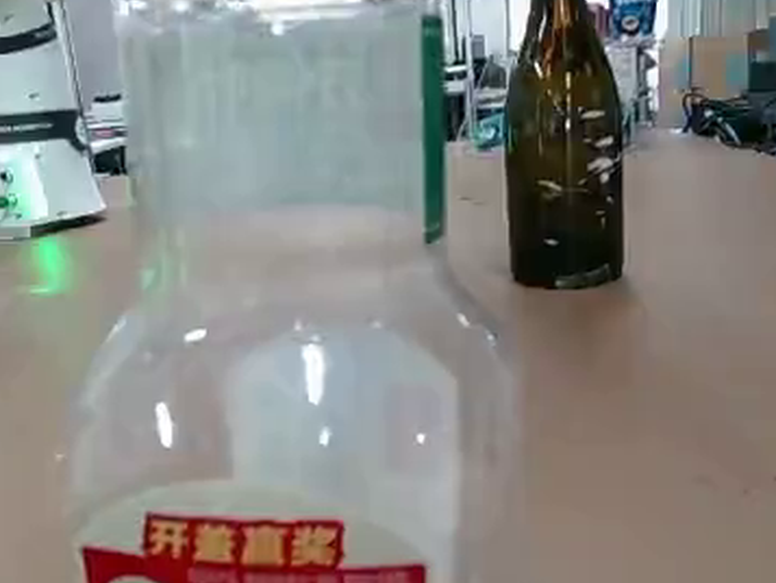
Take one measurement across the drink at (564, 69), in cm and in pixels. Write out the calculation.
Physical size ≈ 6.6 cm
Endpoints: (516, 69), (609, 69)
Apparent size = 609 − 516 = 93 px
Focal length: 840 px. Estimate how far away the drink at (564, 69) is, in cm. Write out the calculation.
Distance from the camera = focal length × physical size / apparent size = 840 × 6.6 / 93 = 59.6 cm
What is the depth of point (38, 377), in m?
0.529
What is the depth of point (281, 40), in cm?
10.1
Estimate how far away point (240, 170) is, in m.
0.104
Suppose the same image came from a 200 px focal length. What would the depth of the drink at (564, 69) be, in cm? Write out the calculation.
Distance from the camera = focal length × physical size / apparent size = 200 × 6.6 / 93 = 14.2 cm
